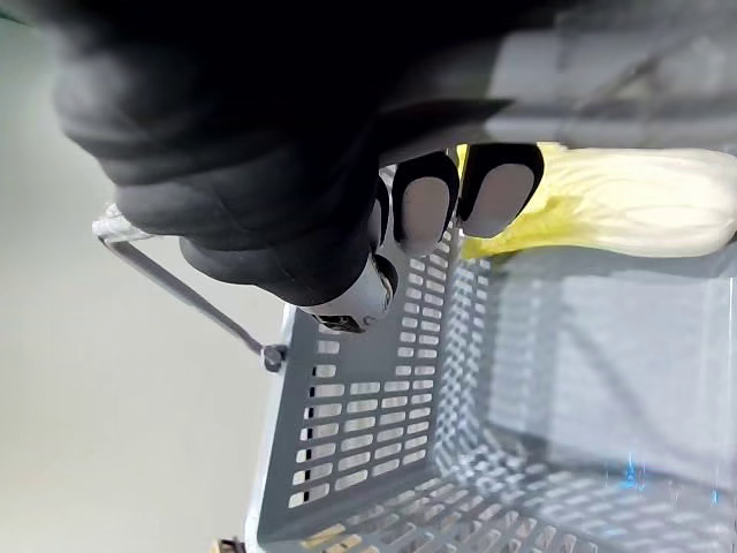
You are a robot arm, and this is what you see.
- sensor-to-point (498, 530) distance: 23.2 cm.
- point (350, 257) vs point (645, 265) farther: Point (645, 265).
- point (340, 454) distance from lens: 24.5 cm.
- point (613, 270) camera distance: 26.3 cm.
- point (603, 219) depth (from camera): 24.0 cm.
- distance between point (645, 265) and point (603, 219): 4.9 cm.
